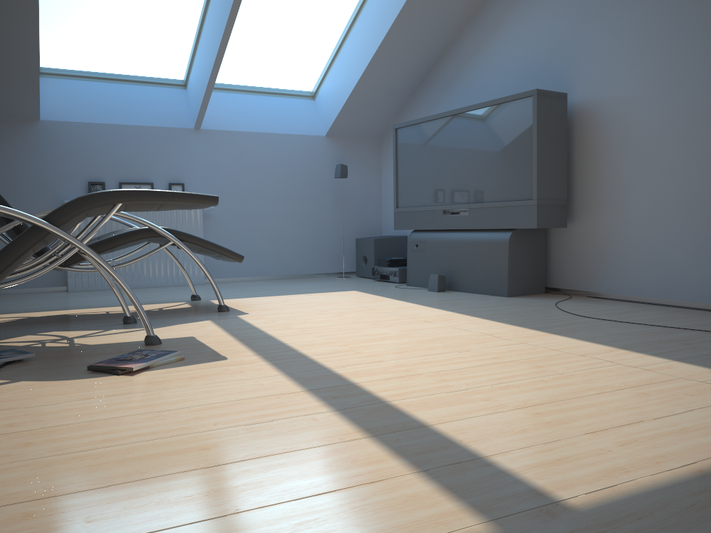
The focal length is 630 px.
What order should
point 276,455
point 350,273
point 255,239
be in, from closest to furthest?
point 276,455 → point 255,239 → point 350,273

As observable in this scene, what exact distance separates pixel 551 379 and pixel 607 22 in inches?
123

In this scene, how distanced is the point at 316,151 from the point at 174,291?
220cm

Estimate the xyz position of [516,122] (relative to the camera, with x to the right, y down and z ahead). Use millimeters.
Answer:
(1145, -1019, 4479)

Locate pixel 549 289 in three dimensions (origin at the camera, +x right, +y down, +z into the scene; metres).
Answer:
(1.49, 0.18, 4.84)

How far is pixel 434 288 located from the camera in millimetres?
5017

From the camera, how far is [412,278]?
5503 mm

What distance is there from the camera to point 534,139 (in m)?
4.33

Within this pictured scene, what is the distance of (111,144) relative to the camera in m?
5.76

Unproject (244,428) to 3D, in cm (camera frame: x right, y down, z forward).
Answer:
(-29, 42, 165)

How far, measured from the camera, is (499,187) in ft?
15.3

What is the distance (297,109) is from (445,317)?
153 inches

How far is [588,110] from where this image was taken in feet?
14.5

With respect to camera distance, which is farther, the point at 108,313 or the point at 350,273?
the point at 350,273

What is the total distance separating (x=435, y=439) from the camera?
154 cm

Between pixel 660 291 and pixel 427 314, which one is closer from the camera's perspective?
pixel 427 314

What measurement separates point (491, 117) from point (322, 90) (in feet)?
8.43

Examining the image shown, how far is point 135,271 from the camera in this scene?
5.78 m

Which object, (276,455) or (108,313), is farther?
(108,313)

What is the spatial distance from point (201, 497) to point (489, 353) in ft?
5.19

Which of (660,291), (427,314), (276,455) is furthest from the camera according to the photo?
(660,291)

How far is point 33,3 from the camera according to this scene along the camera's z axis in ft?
14.4

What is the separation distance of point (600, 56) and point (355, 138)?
121 inches
